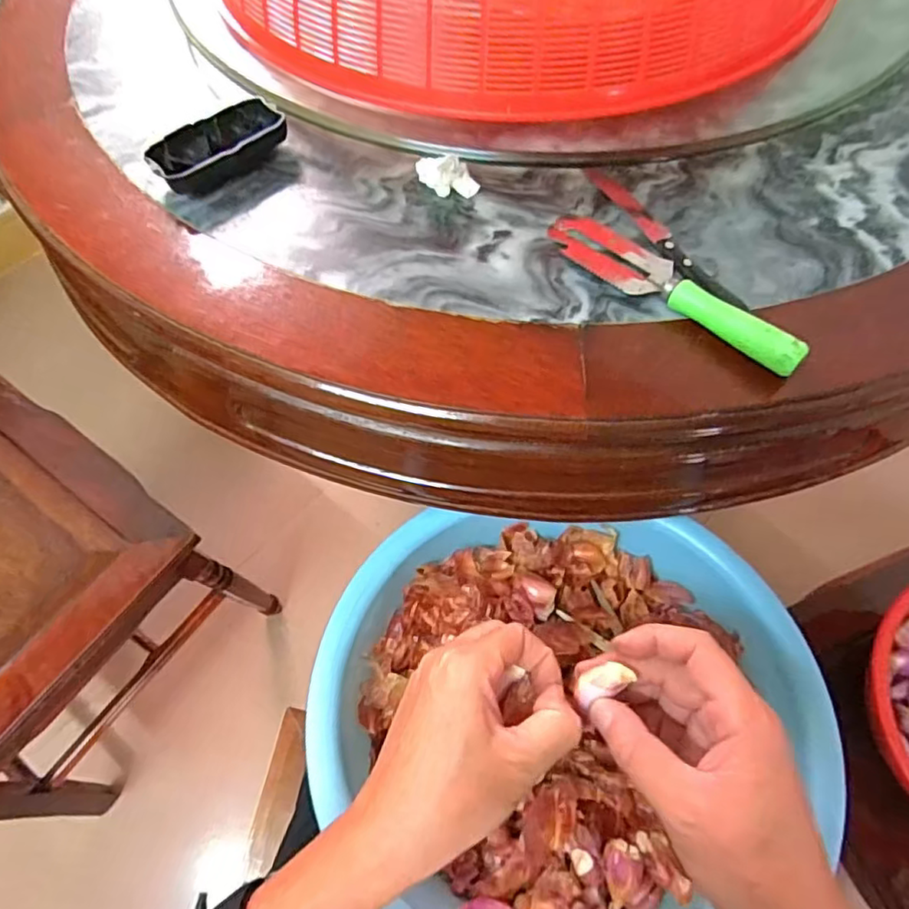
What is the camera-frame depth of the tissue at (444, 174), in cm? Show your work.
Edges: (418, 180), (479, 184)
True size across the line of sight ≈ 4.7 cm
Size in the image = √((479 - 418)² + (184 - 180)²) = 61 px
Focal length ≈ 600 px
Distance from the camera = focal length · true size / size in the image = 600 · 4.7 / 61 = 46.2 cm
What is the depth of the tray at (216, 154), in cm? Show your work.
Edges: (159, 176), (281, 113)
True size across the line of sight ≈ 11.0 cm
Size in the image = √((281 - 159)² + (176 - 113)²) = 137 px
Distance from the camera = focal length · true size / size in the image = 600 · 11.0 / 137 = 48.2 cm
